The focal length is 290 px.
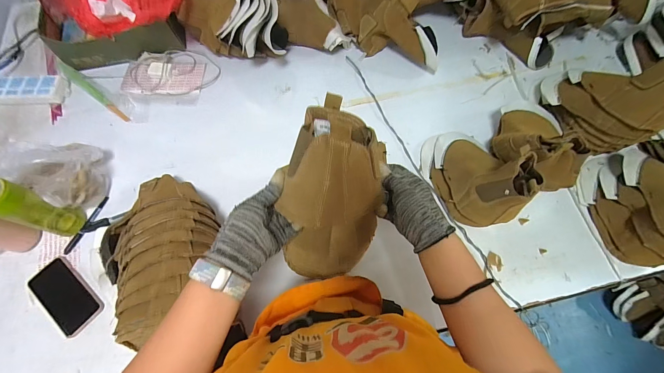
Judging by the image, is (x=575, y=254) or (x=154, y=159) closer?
(x=575, y=254)

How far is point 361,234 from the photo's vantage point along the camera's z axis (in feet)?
1.457

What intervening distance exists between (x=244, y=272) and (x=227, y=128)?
558mm

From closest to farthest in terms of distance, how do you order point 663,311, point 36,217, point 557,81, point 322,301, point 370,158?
point 370,158, point 322,301, point 36,217, point 557,81, point 663,311

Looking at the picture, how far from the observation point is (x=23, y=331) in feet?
1.949

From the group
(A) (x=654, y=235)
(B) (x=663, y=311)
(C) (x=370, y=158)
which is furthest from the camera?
(B) (x=663, y=311)

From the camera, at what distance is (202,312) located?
0.312 meters

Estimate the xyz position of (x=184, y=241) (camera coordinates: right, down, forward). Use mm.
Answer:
(-261, 97, 520)

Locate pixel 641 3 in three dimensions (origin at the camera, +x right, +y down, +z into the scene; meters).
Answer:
(0.816, -0.483, 0.776)

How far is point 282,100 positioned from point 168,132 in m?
0.320

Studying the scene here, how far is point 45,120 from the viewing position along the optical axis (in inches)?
31.51

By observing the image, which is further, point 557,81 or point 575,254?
point 557,81

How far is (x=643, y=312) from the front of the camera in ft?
4.179

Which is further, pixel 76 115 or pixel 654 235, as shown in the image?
pixel 76 115

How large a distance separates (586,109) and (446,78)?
0.343 metres

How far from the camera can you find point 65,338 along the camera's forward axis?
23.28 inches

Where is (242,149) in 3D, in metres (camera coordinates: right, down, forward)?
(-0.240, -0.100, 0.785)

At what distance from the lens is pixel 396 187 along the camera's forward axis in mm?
392

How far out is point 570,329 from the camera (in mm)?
1319

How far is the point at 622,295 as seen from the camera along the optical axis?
128.5cm

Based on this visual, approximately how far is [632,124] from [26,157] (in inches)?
51.49

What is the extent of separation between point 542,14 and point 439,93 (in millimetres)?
307

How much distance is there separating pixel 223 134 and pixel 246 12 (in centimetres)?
30.5
